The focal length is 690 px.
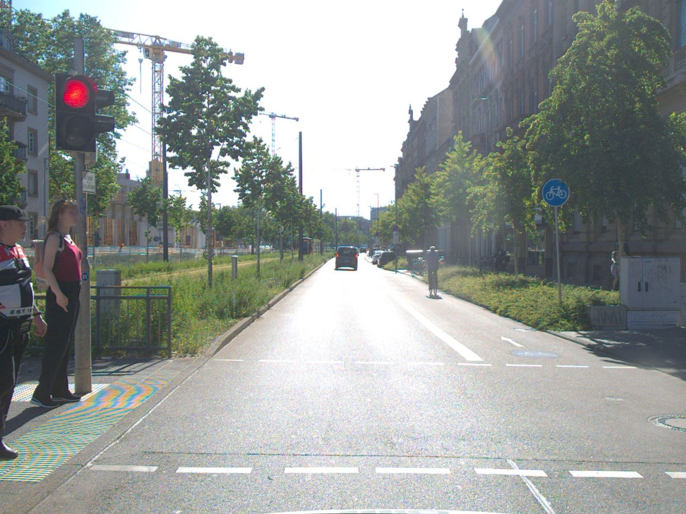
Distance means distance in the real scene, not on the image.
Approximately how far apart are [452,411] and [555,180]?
984 cm

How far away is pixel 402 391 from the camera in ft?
25.1

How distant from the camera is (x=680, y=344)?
11503 millimetres

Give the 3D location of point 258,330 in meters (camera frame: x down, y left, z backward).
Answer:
(1.33, 1.60, -13.11)

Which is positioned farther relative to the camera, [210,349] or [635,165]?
[635,165]

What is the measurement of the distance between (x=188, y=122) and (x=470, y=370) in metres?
9.62

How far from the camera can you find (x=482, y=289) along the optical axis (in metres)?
23.2

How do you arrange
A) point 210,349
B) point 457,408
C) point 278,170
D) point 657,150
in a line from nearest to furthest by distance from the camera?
point 457,408, point 210,349, point 657,150, point 278,170

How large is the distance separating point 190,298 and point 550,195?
26.6 ft

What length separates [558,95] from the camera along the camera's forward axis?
15961 millimetres

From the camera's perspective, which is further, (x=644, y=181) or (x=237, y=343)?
(x=644, y=181)

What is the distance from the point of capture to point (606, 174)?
1466cm

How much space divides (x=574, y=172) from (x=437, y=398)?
11.6 m

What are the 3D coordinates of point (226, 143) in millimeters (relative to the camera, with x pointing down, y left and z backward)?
(-2592, 2791, -16596)

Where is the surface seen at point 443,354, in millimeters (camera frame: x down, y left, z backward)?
(1419, -1540, -10607)

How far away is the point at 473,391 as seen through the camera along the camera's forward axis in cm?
773

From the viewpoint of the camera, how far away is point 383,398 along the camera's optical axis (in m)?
7.33

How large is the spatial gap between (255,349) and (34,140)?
171 ft

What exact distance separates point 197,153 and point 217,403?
1020 cm

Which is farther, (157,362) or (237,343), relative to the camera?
(237,343)

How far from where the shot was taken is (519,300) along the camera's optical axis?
18286 mm

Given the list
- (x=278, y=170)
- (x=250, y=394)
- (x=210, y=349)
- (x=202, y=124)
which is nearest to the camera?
(x=250, y=394)

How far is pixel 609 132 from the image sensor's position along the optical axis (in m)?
15.2
